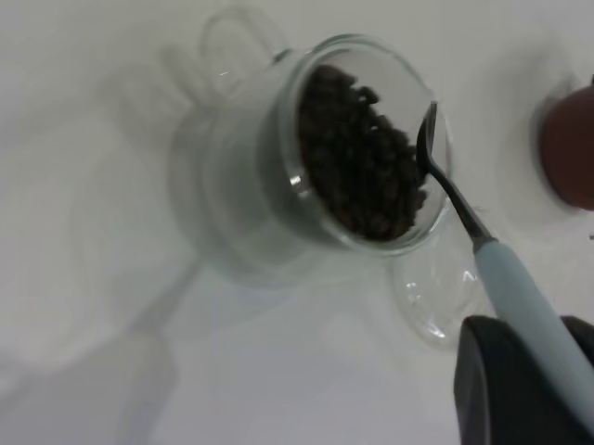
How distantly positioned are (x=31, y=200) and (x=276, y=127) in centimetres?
10.0

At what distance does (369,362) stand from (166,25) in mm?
197

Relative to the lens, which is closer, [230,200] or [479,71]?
[230,200]

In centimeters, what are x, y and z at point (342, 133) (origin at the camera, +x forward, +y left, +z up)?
(22.7, -1.5, 3.9)

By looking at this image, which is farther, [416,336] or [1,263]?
[416,336]

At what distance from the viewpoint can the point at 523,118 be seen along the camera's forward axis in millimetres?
424

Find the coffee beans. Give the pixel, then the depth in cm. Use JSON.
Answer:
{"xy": [357, 163], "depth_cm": 22.7}

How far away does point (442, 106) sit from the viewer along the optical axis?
14.67 inches

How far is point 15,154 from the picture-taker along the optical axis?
22.3 centimetres

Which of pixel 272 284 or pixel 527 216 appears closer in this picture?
pixel 272 284

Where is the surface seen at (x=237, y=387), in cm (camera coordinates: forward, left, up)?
(25.6, 3.0, -7.2)

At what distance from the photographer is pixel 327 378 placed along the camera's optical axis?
28.4cm

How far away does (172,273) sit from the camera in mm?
250

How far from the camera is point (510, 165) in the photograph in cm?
40.2

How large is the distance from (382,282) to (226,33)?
15.6 centimetres

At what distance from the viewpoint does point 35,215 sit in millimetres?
223

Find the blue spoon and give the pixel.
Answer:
(473, 233)

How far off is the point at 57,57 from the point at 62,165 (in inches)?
1.83

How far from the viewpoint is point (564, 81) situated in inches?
18.38
